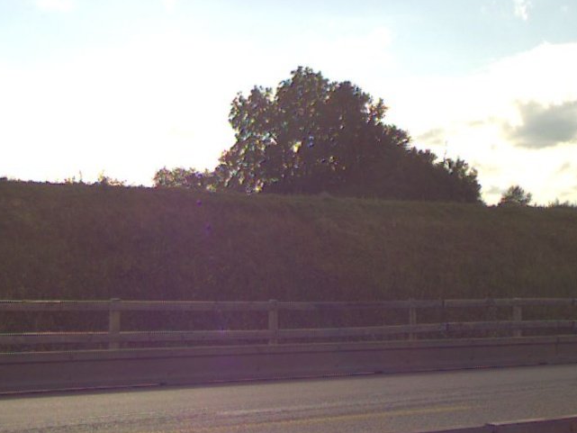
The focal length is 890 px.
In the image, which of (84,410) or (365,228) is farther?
(365,228)

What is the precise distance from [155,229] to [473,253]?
27.7 metres

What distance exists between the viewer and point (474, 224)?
249 feet

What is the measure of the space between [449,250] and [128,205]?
86.0ft

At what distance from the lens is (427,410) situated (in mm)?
9654

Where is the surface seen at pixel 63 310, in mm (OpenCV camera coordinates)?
(-1467, 585, 5646)

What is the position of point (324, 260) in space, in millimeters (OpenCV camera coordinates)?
(2377, 2854, 59474)

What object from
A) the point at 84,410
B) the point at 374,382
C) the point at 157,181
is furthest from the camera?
the point at 157,181

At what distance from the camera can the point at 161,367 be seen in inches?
487

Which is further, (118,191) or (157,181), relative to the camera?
(157,181)

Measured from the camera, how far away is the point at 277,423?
865 centimetres

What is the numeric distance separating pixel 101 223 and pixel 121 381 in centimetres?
4199

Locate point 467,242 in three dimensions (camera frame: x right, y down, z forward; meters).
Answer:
(14.20, 2.04, 72.23)

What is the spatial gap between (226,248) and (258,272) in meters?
2.46

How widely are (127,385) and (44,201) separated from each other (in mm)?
43476

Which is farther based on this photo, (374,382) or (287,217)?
(287,217)

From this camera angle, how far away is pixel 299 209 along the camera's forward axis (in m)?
65.0

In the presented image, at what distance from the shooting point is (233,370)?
12969 mm

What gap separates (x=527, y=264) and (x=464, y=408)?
6401 cm

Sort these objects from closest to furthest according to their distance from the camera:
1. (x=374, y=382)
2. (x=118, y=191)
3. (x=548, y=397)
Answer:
(x=548, y=397) < (x=374, y=382) < (x=118, y=191)

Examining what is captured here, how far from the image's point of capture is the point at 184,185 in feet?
203

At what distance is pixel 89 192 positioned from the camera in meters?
56.0

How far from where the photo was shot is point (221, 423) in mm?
8484
